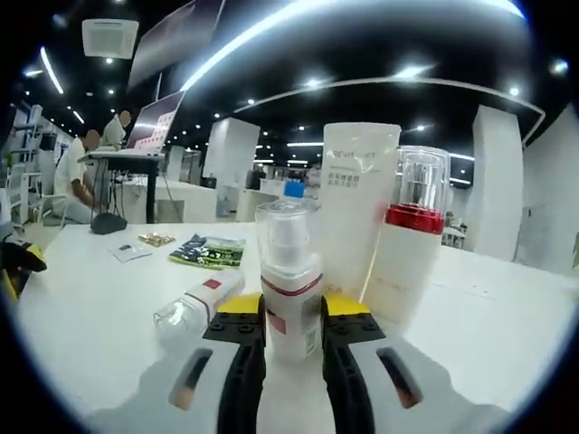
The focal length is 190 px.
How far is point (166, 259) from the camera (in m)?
0.240
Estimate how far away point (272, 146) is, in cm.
512.8
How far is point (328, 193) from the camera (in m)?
0.131
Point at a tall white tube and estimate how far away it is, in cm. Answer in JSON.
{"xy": [358, 212], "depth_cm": 11.8}
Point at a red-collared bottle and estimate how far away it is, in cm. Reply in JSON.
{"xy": [408, 248], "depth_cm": 9.0}
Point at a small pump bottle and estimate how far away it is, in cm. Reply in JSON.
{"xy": [289, 280], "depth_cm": 9.1}
